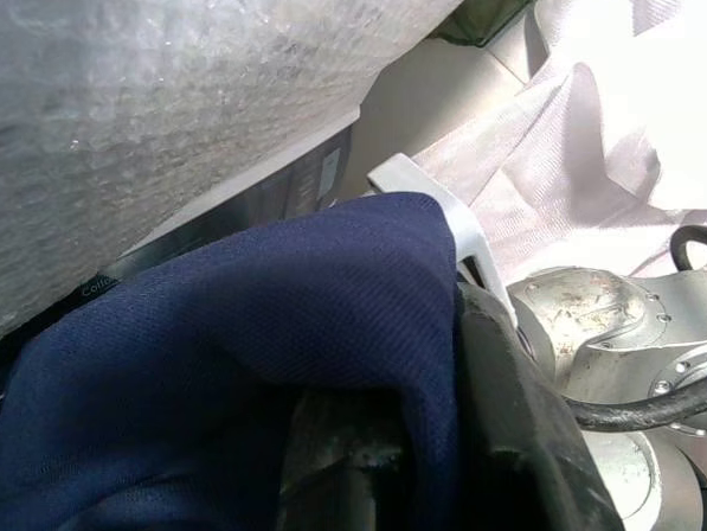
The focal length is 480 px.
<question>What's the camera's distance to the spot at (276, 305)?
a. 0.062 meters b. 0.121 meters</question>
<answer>a. 0.062 meters</answer>
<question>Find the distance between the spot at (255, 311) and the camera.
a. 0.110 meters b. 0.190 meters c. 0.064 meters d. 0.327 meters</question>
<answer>c. 0.064 meters</answer>
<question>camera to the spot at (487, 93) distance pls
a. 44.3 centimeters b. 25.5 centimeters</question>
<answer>a. 44.3 centimeters</answer>
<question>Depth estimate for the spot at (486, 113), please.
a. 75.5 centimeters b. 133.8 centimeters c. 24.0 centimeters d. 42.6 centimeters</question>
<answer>d. 42.6 centimeters</answer>
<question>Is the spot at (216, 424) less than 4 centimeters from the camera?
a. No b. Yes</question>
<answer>a. No</answer>
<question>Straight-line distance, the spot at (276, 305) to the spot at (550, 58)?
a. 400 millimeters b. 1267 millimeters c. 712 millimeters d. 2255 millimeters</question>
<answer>a. 400 millimeters</answer>
